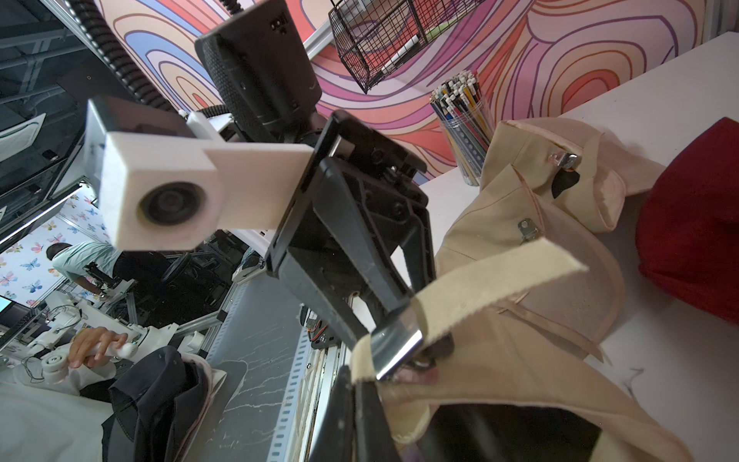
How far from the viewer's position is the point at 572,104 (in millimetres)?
551

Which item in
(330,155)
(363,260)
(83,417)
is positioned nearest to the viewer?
(363,260)

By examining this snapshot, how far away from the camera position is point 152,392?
477mm

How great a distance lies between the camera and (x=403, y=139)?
64.8 cm

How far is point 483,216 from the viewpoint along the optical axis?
340 millimetres

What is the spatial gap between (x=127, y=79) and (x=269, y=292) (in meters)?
0.705

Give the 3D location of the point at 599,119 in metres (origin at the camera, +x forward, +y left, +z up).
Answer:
(0.452, -0.426, 0.181)

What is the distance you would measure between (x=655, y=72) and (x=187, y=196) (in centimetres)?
71.7

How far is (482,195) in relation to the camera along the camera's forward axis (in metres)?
0.351

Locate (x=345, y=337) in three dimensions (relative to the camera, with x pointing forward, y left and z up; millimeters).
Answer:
(119, 5, -46)

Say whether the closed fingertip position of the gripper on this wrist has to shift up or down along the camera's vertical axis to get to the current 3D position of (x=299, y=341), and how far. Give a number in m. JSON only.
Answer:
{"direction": "down", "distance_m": 0.168}

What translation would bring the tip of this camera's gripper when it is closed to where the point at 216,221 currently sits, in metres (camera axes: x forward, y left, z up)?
(0.018, 0.062, 0.054)

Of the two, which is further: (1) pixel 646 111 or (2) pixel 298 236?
(1) pixel 646 111

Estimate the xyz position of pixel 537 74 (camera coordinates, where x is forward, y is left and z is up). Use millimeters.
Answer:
(525, -369, 296)

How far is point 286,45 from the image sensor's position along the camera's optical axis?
15.8cm

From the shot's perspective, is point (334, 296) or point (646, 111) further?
point (646, 111)

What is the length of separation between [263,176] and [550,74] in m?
0.647

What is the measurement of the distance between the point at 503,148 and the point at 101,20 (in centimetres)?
45.2

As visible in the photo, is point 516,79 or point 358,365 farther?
point 516,79

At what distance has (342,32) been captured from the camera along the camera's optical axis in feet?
1.639

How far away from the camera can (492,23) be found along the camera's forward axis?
1.592 feet

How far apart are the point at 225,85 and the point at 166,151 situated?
0.083 metres

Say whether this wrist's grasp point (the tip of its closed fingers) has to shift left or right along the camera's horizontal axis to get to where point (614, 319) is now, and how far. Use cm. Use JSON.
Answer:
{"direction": "right", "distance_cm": 26.9}

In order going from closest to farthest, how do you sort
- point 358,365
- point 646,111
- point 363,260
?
1. point 358,365
2. point 363,260
3. point 646,111

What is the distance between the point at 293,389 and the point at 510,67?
72.3cm

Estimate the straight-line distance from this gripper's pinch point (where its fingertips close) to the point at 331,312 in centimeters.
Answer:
3.5

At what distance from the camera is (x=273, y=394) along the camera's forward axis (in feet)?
1.618
